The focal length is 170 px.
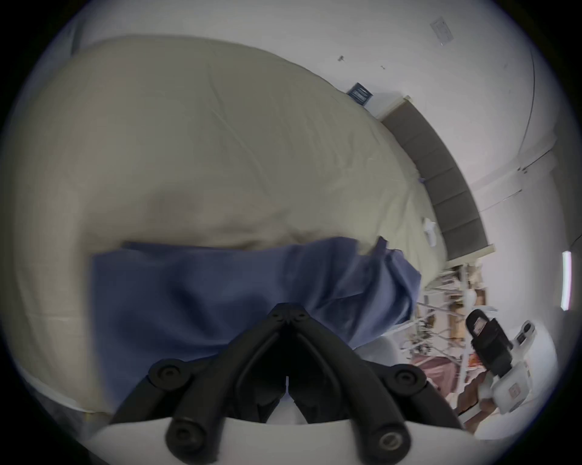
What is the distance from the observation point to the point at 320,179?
26.5cm

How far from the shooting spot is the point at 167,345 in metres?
0.087

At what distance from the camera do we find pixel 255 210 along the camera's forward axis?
180 millimetres

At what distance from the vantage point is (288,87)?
365mm

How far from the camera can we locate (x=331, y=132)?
36.9 cm

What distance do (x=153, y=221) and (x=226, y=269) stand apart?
3.12 inches

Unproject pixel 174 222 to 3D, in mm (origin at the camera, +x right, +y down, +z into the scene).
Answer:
(-103, -9, 128)

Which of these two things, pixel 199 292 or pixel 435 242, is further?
pixel 435 242

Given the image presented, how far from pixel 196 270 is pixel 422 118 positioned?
54.60 inches

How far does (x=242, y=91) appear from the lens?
0.822 ft

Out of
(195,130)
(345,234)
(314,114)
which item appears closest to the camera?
(195,130)

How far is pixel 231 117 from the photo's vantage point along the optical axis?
20.9 centimetres

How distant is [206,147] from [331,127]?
34.1cm

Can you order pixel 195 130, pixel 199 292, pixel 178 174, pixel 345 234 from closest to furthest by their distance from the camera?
1. pixel 199 292
2. pixel 178 174
3. pixel 195 130
4. pixel 345 234

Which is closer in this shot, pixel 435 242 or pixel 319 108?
pixel 319 108

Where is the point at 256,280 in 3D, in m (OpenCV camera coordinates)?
(-0.029, 0.040, 0.140)

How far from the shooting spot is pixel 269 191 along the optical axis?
19.9cm

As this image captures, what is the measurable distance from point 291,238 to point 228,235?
0.071 metres

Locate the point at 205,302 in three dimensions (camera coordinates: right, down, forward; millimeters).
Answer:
(-65, 52, 112)

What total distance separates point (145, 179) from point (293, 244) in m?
0.172

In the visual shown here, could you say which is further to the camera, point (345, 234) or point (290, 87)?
point (290, 87)

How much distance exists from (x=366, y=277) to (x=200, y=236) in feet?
0.573

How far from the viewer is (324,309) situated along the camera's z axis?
162 mm
